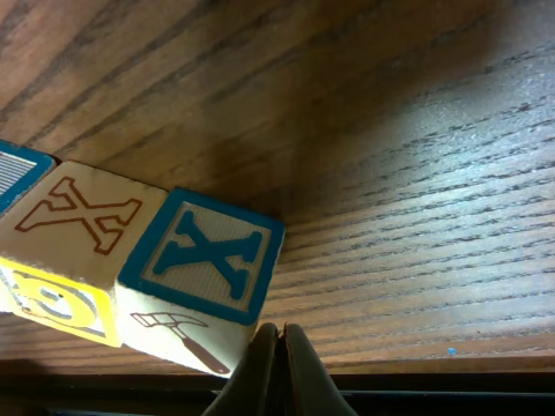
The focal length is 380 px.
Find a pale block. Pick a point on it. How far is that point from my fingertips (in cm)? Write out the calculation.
Where the fingertips would meet: pixel (277, 344), depth ≈ 9.5 cm
Pale block: pixel (56, 247), depth ≈ 7.9 cm
Ahead = object depth - fingertip depth = 7.9 - 9.5 = -1.6 cm
Right of the fingertips ≈ -4.7 cm
Down from the fingertips ≈ -2.6 cm
Total distance = sqrt(ahead^2 + right^2 + down^2) = sqrt((-1.6)^2 + (-4.7)^2 + (-2.6)^2) = 5.6 cm
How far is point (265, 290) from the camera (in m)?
0.080
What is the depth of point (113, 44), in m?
0.070
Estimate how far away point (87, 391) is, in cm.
22.2
